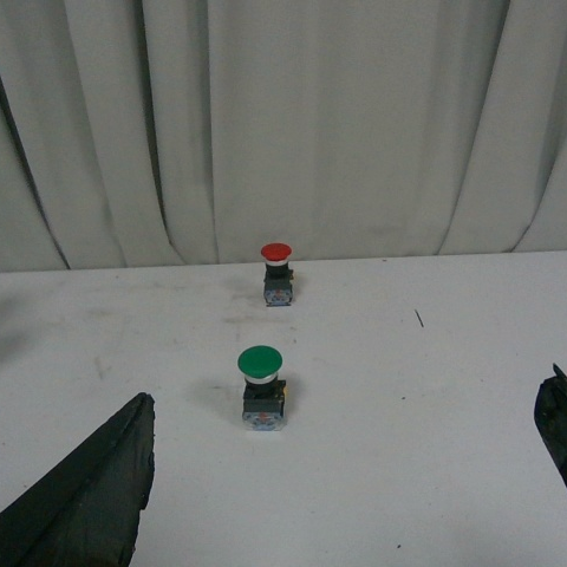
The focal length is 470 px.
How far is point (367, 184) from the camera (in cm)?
63.5
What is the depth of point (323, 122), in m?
0.584
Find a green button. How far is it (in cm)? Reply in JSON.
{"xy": [259, 360], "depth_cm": 39.9}
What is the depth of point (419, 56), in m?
0.544
